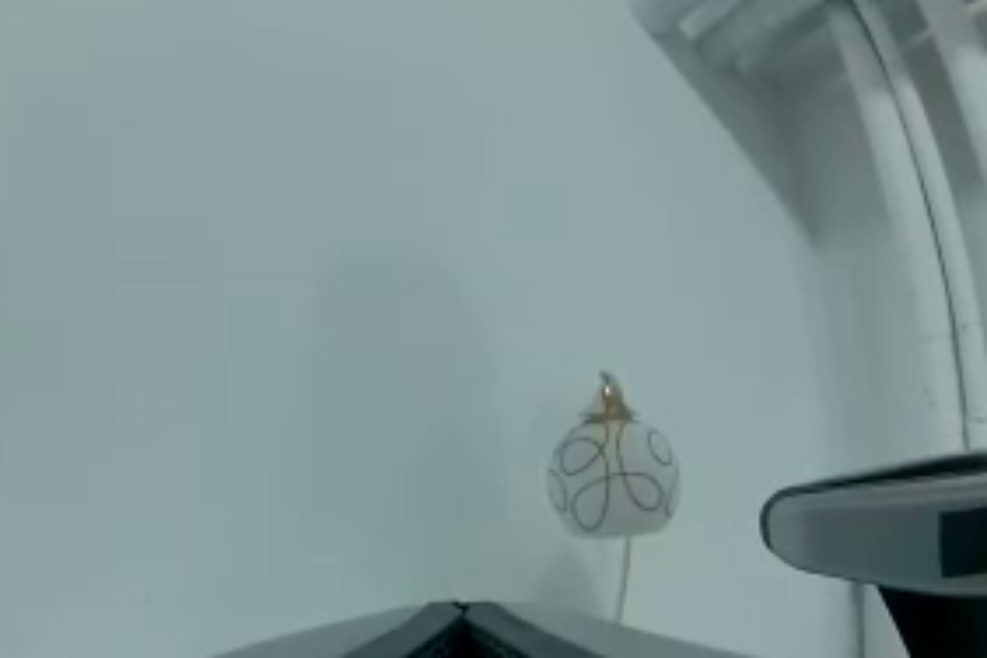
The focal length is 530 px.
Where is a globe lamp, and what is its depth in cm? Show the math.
Pixel: (610, 474)
Edge pixels: (547, 463), (666, 523)
Span in pixels = √((666 - 547)² + (523 - 463)²) = 133 px
True span ≈ 12.5 cm
Depth = focal length · true span / span in pixels = 530 · 12.5 / 133 = 49.8 cm
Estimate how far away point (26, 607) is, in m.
0.41
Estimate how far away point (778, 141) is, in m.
1.17
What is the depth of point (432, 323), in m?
0.67
